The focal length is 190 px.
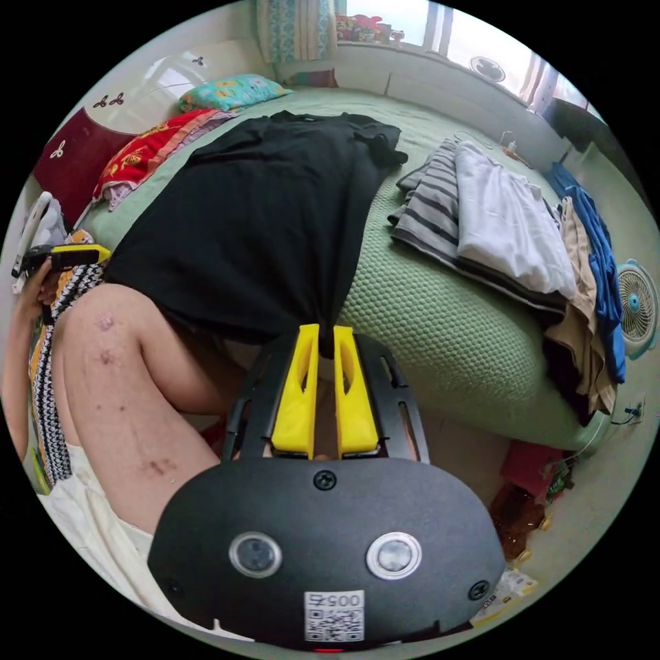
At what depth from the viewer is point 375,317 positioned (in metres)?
0.178

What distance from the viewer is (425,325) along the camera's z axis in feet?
0.560

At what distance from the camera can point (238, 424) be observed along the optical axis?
65 mm

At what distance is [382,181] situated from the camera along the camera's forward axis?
230 mm

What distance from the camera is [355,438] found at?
0.061 m

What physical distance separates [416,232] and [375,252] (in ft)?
0.170

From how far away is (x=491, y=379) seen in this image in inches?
6.20

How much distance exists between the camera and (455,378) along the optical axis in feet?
0.560

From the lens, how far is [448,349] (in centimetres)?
16.7

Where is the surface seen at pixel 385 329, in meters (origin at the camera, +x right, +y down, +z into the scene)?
(0.051, -0.004, 0.177)

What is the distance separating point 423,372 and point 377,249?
13.7 cm

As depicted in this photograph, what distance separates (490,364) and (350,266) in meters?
0.178

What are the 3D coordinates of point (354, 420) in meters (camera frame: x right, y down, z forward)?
(0.008, 0.032, 0.067)

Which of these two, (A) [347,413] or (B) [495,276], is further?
(B) [495,276]

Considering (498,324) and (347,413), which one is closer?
(347,413)

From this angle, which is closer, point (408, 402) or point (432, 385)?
point (408, 402)

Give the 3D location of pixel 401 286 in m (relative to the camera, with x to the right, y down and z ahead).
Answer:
(0.069, -0.047, 0.178)

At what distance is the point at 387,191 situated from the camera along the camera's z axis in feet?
0.737

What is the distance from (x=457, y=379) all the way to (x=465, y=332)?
0.162ft

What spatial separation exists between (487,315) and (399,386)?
165 millimetres
